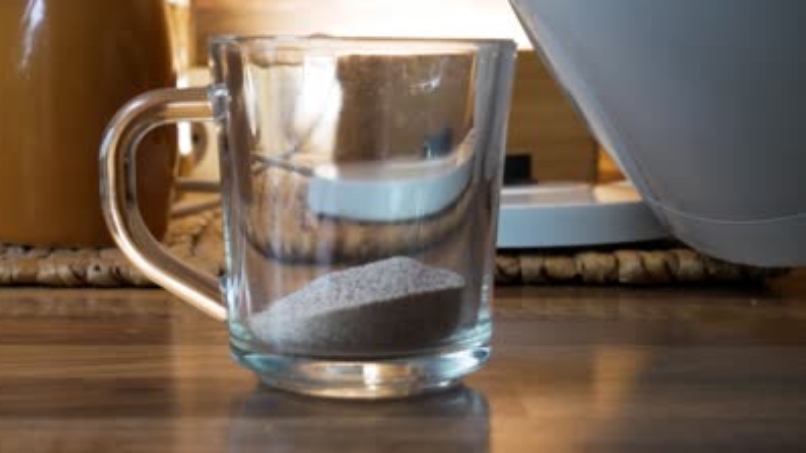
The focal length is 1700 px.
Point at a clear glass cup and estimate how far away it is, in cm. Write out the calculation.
Position in the image: (338, 204)
Opposite edges: (212, 41), (484, 358)
Apparent size = sqrt((484 - 212)**2 + (358 - 41)**2) = 418 px
Real size ~ 11.0 cm
Distance = focal length * real size / apparent size = 1700 * 11.0 / 418 = 44.7 cm
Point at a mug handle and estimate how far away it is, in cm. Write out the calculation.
Position in the image: (126, 193)
Opposite edges: (137, 98), (169, 291)
Apparent size = sqrt((169 - 137)**2 + (291 - 98)**2) = 196 px
Real size ~ 5.5 cm
Distance = focal length * real size / apparent size = 1700 * 5.5 / 196 = 47.7 cm
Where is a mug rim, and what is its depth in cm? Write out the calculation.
Position in the image: (356, 39)
Opposite edges: (210, 39), (514, 43)
Apparent size = sqrt((514 - 210)**2 + (43 - 39)**2) = 304 px
Real size ~ 8.0 cm
Distance = focal length * real size / apparent size = 1700 * 8.0 / 304 = 44.7 cm
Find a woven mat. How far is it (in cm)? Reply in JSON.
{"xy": [212, 256], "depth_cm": 64.4}
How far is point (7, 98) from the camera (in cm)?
64.9
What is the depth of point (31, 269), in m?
0.60
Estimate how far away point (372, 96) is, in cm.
44.1
